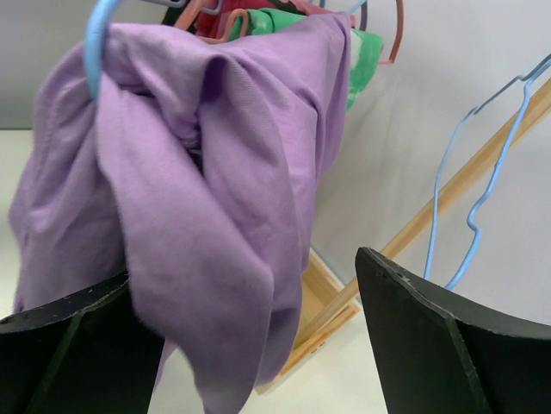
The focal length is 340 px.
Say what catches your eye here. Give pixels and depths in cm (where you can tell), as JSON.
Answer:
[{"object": "hanger", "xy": [93, 44]}, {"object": "cloth", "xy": [216, 216], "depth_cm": 8.0}]

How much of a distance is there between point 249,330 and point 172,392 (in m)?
0.410

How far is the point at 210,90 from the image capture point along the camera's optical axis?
84mm

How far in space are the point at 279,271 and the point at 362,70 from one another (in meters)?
0.454

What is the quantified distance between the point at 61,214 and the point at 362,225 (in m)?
0.658

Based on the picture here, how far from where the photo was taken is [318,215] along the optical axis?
777mm

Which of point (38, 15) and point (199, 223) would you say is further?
point (38, 15)

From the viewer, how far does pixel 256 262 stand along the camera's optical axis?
0.275 feet

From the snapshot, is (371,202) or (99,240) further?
(371,202)

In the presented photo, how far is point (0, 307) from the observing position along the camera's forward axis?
40.2cm

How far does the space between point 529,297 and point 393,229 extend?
239mm

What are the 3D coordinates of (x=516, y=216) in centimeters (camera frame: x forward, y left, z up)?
(52.4, -37.8, -1.0)

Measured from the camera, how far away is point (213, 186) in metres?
0.084

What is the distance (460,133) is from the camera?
0.554m

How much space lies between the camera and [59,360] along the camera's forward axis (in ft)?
0.215

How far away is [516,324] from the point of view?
0.071 metres

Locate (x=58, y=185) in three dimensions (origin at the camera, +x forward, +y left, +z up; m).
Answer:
(0.098, 0.063, 0.007)
